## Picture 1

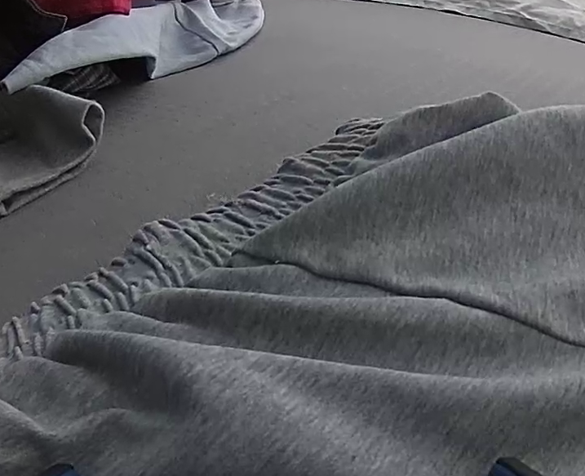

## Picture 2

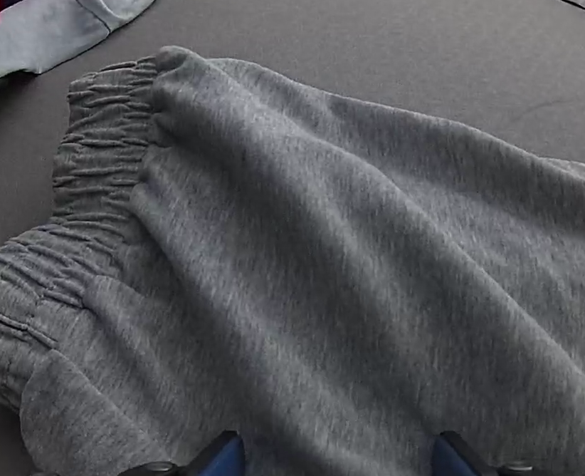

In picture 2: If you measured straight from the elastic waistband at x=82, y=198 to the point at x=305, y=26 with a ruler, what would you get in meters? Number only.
0.197
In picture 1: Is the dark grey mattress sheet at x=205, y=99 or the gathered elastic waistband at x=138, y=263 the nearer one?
gathered elastic waistband
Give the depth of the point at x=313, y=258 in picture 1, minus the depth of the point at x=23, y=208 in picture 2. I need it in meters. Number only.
-0.038
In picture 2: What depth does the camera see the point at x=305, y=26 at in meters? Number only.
0.328
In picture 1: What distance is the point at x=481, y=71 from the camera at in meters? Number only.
0.415
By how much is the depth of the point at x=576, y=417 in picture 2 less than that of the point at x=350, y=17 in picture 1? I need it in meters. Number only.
0.433
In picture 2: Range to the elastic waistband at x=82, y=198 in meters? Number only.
0.201
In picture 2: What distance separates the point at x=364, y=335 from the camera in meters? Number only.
0.149
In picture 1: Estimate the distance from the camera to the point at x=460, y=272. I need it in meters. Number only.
0.205
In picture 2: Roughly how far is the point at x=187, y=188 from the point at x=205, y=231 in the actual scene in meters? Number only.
0.023
